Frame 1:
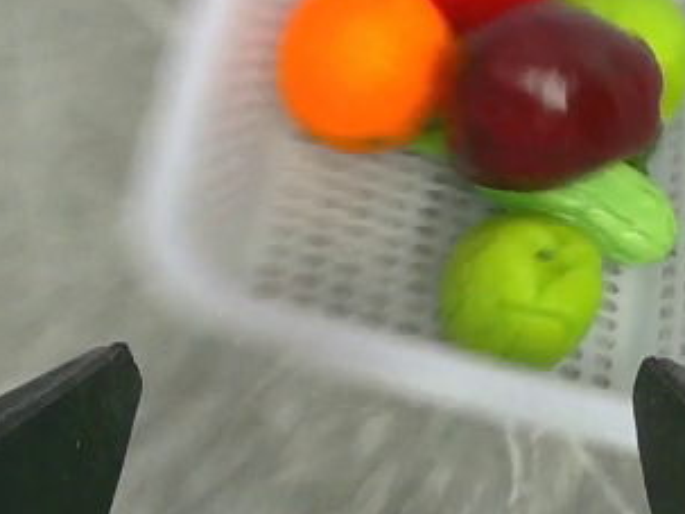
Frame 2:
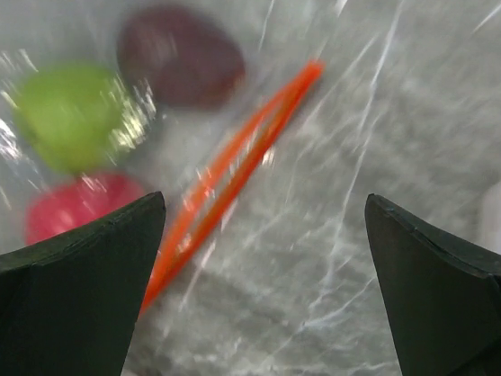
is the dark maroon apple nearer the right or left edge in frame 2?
Left.

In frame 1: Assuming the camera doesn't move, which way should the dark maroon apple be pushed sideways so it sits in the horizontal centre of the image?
Left.

